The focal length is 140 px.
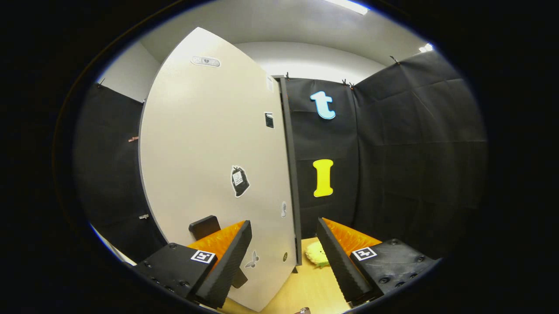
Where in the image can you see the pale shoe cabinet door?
[209,152]

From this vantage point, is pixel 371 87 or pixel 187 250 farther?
pixel 371 87

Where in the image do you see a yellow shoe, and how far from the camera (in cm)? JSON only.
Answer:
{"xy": [316, 254], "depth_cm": 56.3}

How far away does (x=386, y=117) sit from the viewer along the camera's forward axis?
795 mm

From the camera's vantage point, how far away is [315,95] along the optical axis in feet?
3.36

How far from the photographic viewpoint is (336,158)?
1.06 meters

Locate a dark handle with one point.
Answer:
(204, 226)

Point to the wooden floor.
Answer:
(305,288)

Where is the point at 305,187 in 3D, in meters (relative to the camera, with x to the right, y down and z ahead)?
(0.158, 0.204, 1.013)

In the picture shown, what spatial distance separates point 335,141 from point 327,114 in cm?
26.1

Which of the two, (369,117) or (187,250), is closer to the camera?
(187,250)

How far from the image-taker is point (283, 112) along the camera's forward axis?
42.4 cm

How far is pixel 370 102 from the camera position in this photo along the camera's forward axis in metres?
0.91

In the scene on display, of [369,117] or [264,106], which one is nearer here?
[264,106]

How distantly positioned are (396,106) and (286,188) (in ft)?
3.21

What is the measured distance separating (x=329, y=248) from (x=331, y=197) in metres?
1.04

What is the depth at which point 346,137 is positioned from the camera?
42.37 inches

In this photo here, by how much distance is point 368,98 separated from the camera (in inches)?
36.54

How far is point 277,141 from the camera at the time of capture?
0.37 m

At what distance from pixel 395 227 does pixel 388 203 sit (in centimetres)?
23.0

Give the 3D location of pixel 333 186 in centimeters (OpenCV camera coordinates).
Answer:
(39.0, 21.5, 105.1)
